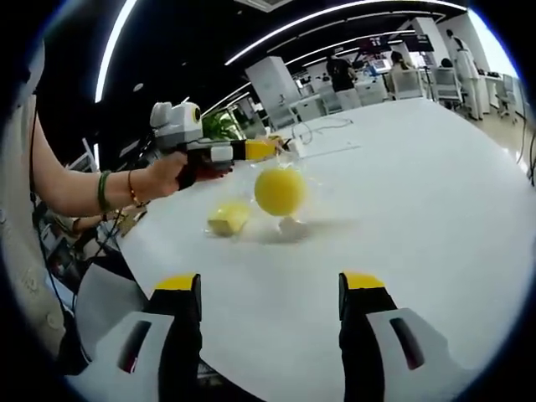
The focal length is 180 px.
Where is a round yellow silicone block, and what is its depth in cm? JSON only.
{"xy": [280, 188], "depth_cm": 26.9}
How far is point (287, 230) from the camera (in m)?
0.31
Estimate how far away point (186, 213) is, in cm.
65.7
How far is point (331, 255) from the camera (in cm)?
22.2
